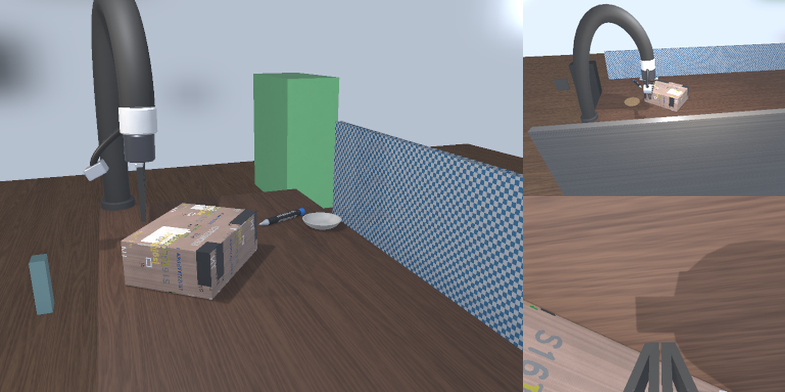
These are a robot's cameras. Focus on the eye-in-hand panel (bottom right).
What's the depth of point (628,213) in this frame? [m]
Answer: 0.168
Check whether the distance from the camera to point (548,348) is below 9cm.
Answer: No
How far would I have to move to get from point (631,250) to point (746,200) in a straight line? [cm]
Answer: 5.8
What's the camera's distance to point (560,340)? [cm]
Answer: 18.0
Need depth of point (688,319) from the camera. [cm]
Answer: 19.4
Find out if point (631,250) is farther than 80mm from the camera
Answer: Yes
